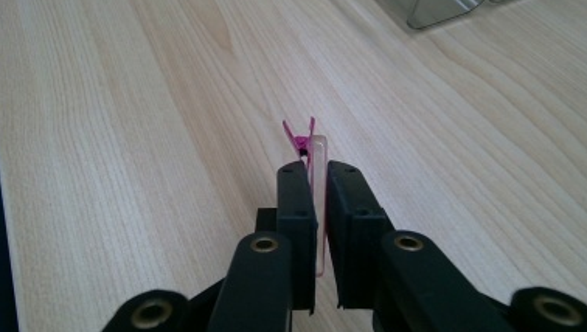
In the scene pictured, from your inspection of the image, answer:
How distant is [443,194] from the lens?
14.8cm

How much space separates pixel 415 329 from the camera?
5.5 cm

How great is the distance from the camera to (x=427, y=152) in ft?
0.52

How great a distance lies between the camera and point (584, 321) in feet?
0.17

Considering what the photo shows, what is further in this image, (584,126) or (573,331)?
(584,126)

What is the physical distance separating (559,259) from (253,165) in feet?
0.43

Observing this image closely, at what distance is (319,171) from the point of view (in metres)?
0.10

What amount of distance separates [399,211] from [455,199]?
2.6 cm

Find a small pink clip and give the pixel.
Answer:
[302, 143]

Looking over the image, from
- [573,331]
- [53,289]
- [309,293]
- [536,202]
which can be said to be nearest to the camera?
[573,331]

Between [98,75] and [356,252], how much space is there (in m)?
0.17

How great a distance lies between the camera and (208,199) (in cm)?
14.3

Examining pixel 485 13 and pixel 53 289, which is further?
pixel 485 13

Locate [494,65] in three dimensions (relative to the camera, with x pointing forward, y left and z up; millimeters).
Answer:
(187, -111, 55)

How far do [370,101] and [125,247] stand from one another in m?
0.13

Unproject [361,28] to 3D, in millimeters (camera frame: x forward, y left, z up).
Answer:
(198, -40, 81)

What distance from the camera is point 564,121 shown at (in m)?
0.17

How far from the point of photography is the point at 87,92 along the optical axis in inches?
6.66
